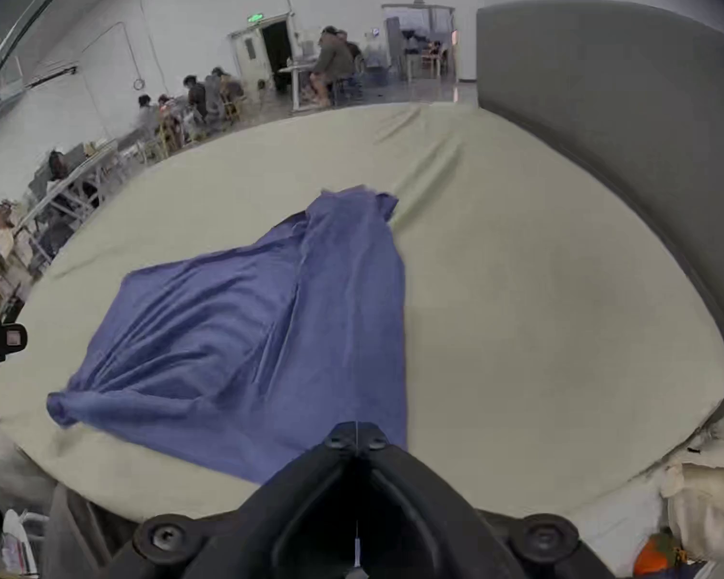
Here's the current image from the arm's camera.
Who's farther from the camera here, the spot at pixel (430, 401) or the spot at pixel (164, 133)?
The spot at pixel (164, 133).
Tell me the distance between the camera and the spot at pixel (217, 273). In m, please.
0.377 m.
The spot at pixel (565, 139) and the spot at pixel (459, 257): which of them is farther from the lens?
The spot at pixel (565, 139).
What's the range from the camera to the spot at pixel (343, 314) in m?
0.289 m.
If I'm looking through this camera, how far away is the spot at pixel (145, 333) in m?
0.318 m.
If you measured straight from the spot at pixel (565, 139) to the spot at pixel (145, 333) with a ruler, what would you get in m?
1.067 m.
